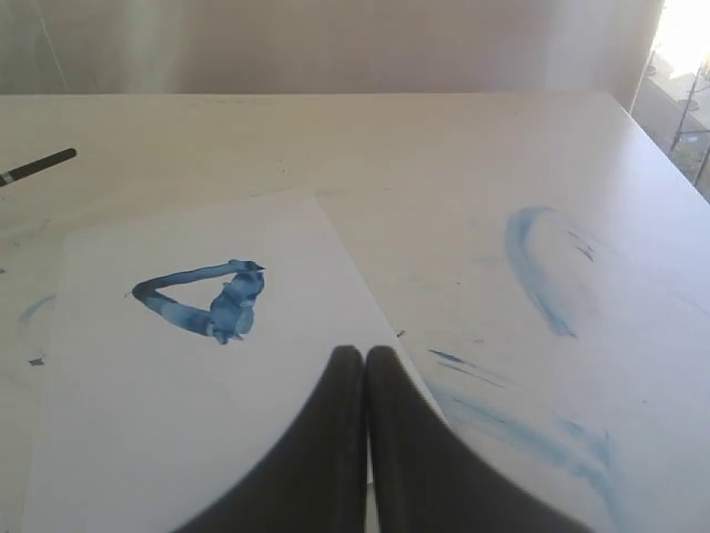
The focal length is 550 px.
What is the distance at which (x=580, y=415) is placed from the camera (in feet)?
0.991

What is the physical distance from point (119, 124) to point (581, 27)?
1.922 feet

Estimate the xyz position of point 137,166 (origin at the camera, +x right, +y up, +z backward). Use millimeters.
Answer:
(-219, 77, -556)

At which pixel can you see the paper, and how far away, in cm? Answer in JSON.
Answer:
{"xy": [166, 432], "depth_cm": 29.9}

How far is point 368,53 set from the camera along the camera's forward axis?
29.95 inches

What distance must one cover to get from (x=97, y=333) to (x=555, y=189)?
0.394m

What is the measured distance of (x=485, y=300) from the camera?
0.380m

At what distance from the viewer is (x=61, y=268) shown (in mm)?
419

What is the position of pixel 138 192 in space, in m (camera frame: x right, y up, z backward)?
(-0.201, 0.046, -0.512)

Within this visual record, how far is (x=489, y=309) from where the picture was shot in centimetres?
37.2

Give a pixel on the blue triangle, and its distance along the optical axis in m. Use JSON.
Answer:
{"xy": [205, 301], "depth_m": 0.385}

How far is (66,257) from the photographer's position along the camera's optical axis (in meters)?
0.431

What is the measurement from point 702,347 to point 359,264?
0.229 meters

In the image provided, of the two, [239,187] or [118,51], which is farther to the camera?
[118,51]

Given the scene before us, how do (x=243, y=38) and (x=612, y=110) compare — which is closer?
(x=612, y=110)

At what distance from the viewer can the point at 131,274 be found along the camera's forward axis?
411 millimetres

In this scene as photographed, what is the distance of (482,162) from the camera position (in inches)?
21.49

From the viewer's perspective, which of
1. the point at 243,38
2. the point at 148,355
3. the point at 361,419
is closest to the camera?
the point at 361,419

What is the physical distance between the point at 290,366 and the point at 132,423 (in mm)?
92
